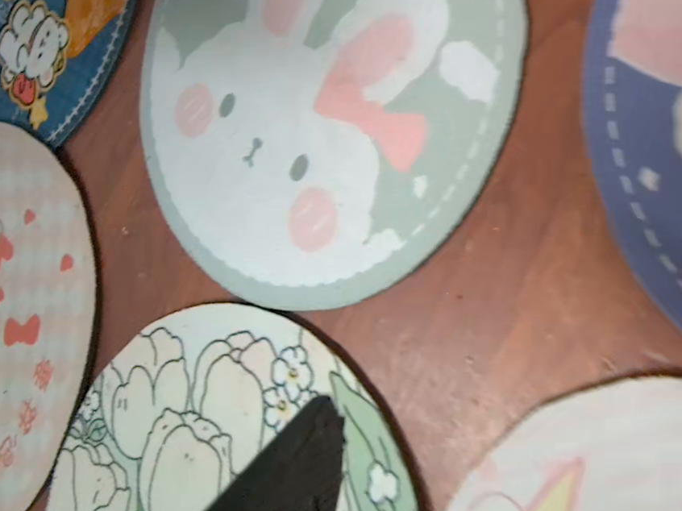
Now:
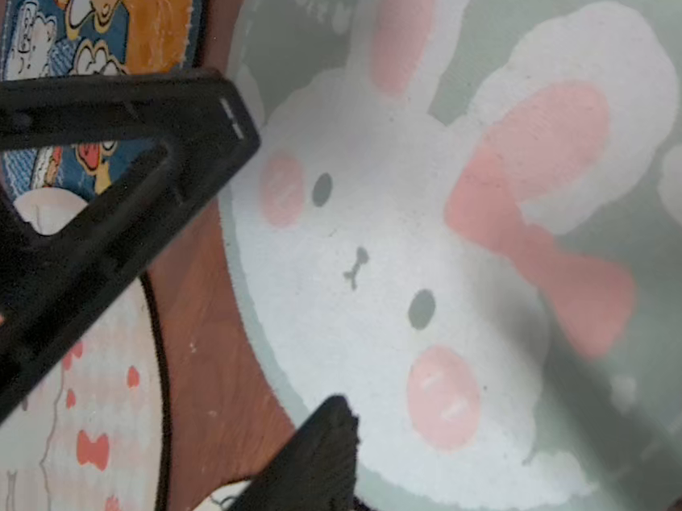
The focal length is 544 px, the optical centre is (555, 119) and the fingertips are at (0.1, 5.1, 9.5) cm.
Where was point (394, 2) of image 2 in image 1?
out of view
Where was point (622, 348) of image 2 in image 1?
[420, 161]
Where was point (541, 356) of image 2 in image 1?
[374, 177]
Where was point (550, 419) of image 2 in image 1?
[379, 213]
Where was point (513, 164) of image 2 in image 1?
[357, 67]
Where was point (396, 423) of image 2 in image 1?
[281, 244]
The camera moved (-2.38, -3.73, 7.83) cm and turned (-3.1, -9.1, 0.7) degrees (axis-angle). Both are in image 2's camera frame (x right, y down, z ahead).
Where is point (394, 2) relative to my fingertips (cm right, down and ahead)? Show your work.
Same point in image 1: out of view, so can't triangulate
Depth ~ 14.4 cm
Right of the camera ~ -4.2 cm
Down from the camera ~ -2.9 cm
Offset = (right, down, depth) - fingertips = (-4.2, -2.9, 14.4) - (0.1, 5.1, 9.5) = (-4.3, -8.0, 4.9) cm
If I closed now, would that point be between the fingertips? no
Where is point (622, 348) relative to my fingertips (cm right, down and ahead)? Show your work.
Same point in image 1: (420, 161)
Lens distortion: small
Without the rotation = (420, 161) rotated by (3.1, 9.1, -0.7) degrees = (510, 132)
Shift in y = 132 - 348 = -216 px
Pixels from centre = 132 - 119 = 13 px
Depth = (focal length * move down - pixels from centre * move ahead) / shift = (544 * (-3.73) - 13 * 7.83) / (-216) = (-2029.12 - 101.79) / (-216) = -2130.91 / (-216) = 9.9 cm
Right of the camera ~ 1.2 cm
Down from the camera ~ 3.9 cm
Offset = (right, down, depth) - fingertips = (1.2, 3.9, 9.9) - (0.1, 5.1, 9.5) = (1.1, -1.2, 0.4) cm
If I closed now, would that point be between the fingertips? maybe
